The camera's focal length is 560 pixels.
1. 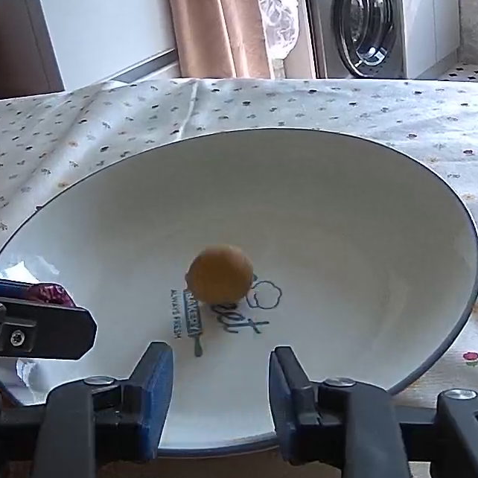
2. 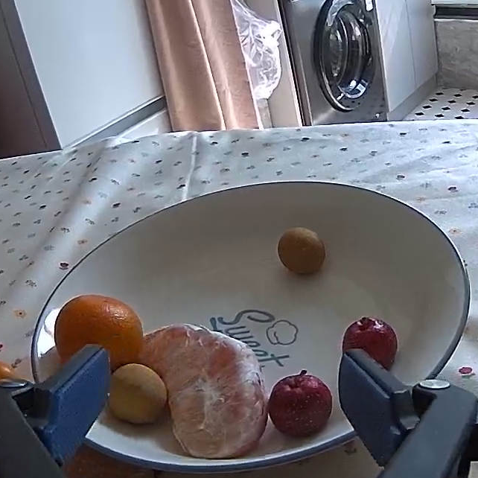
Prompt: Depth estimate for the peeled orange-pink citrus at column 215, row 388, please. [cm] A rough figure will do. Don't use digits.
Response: twenty-three centimetres

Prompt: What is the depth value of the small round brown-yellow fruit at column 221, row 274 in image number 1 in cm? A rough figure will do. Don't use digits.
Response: twenty-four centimetres

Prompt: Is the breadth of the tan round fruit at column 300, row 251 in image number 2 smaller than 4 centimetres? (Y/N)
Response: Y

